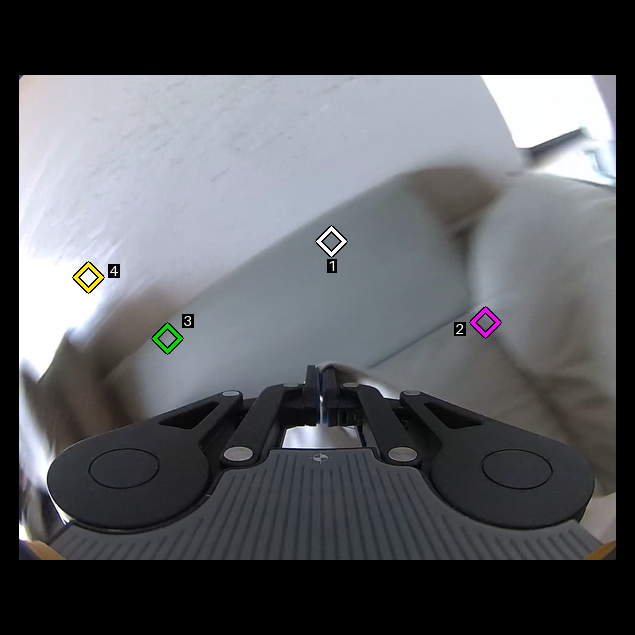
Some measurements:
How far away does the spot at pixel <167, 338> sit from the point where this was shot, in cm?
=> It's 50.4 centimeters away.
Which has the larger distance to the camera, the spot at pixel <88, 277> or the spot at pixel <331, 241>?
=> Probably the spot at pixel <88, 277>.
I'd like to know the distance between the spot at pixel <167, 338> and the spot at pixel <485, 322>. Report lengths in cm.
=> 56.4 centimeters or so.
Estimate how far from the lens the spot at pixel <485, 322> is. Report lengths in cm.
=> Roughly 30.9 centimeters.
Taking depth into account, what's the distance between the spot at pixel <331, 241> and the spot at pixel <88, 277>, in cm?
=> Roughly 67.0 centimeters.
